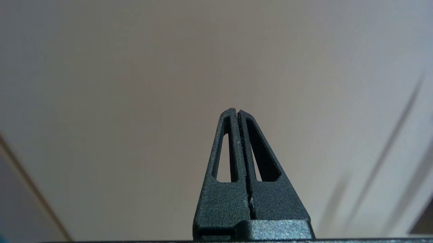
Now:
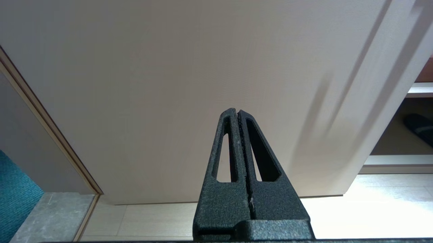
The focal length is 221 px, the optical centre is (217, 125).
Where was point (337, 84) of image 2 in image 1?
[358, 177]
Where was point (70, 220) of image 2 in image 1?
out of view
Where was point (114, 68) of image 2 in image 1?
[121, 169]
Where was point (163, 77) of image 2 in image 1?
[172, 177]
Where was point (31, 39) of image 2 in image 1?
[41, 147]
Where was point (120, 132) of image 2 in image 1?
[126, 225]
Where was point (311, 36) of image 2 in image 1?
[327, 137]
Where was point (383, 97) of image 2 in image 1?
[410, 187]
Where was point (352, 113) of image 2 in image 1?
[377, 203]
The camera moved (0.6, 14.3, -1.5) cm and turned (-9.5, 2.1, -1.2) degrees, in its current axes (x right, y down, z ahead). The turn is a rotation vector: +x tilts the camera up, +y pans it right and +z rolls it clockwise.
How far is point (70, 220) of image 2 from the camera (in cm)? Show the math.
Same point in image 1: out of view, so can't triangulate
Depth ≈ 84.5 cm
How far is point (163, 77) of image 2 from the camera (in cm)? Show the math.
Same point in image 1: (172, 177)
Lens distortion: small
Without the rotation = (172, 177) rotated by (9.5, -2.1, 1.2) degrees = (164, 139)
Disparity in y = 139 - 77 = 62 px
Pixels from centre = 139 - 125 = 14 px
Depth = (focal length × move down - pixels from centre × move ahead) / disparity = (221 × 14.3 - 14 × (-1.5)) / 62 = (3160.3 - (-21)) / 62 = 3181.3 / 62 = 51.3 cm
